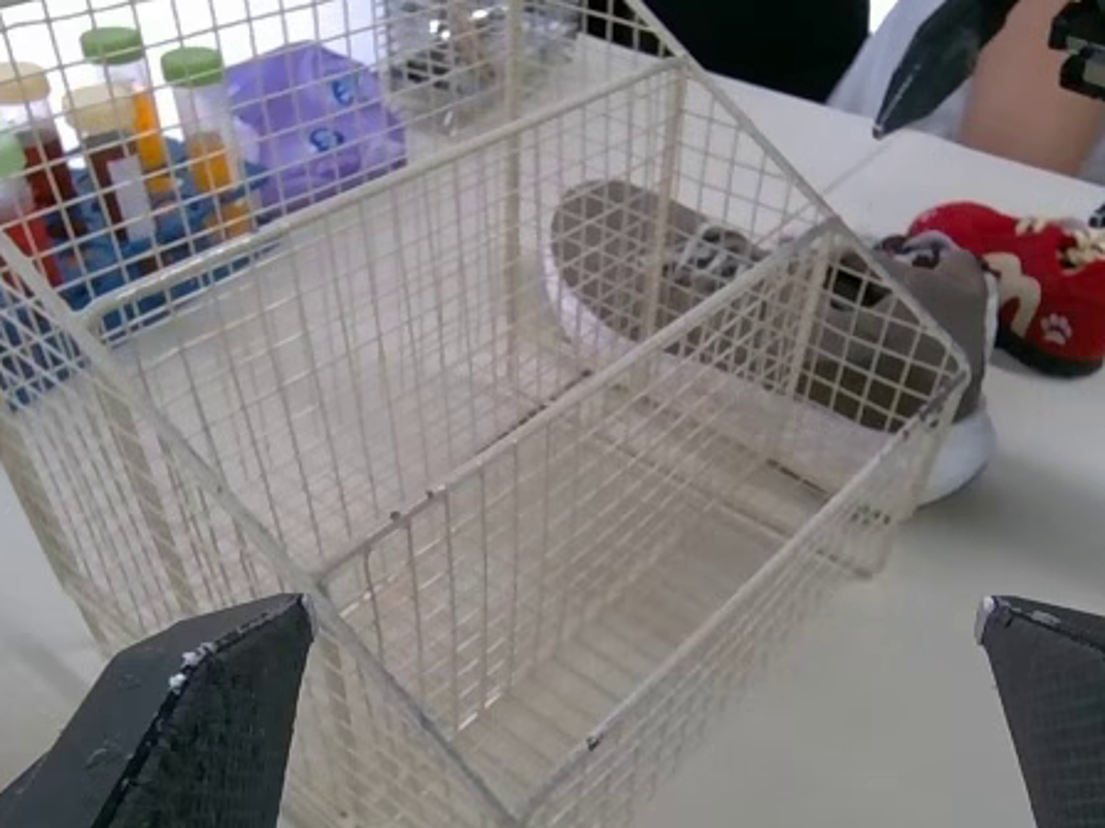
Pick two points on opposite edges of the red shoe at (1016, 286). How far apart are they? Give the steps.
Physical size ≈ 7.3 cm
Opposite edges: (1004, 350), (1029, 222)
Size in pixels = √((1029 − 1004)² + (350 − 222)²) = 130 px
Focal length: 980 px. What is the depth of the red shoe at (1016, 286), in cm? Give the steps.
Distance = focal length × physical size ÷ size in pixels = 980 × 7.3 ÷ 130 = 55.0 cm
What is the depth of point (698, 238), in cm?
44.6
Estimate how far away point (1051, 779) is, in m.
0.088
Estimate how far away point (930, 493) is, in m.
0.445
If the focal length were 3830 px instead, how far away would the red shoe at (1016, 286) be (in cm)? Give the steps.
Distance = focal length × physical size ÷ size in pixels = 3830 × 7.3 ÷ 130 = 215.1 cm
